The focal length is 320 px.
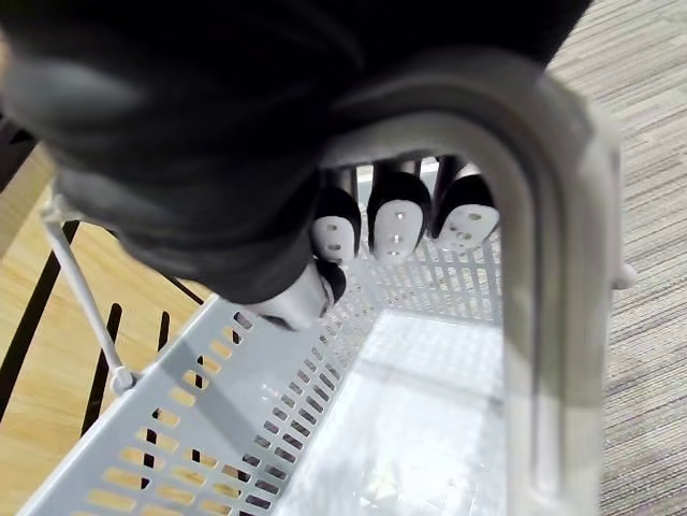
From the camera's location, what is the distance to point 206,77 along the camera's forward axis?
46mm

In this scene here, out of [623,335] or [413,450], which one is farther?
[623,335]

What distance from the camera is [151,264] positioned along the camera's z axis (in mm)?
72

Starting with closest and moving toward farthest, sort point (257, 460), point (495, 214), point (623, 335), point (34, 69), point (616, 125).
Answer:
point (34, 69) < point (495, 214) < point (257, 460) < point (623, 335) < point (616, 125)

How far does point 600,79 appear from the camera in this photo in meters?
0.878

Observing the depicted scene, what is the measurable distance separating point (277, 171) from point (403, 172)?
48 mm

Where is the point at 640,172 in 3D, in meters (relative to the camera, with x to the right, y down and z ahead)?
(0.632, -0.204, 0.664)

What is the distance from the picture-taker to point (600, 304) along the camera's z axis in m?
0.049

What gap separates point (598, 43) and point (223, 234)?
140.2 cm

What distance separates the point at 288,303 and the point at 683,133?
3.280ft

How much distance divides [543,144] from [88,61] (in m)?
0.063

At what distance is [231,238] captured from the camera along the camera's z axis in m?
0.066

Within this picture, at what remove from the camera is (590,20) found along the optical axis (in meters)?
1.051

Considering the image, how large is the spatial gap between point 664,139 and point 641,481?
705mm

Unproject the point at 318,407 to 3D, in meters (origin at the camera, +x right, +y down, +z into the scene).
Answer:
(-0.017, 0.143, 0.340)

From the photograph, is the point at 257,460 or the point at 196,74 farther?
the point at 257,460

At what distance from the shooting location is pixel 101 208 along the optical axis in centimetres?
5.9

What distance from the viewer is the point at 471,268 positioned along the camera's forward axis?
296mm

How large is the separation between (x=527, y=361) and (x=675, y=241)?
74.2 cm

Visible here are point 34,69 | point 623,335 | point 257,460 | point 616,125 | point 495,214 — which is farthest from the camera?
point 616,125

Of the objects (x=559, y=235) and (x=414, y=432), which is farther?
(x=414, y=432)

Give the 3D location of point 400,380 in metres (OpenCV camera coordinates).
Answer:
(0.072, 0.118, 0.352)

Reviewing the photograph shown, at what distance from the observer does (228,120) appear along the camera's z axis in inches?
2.00
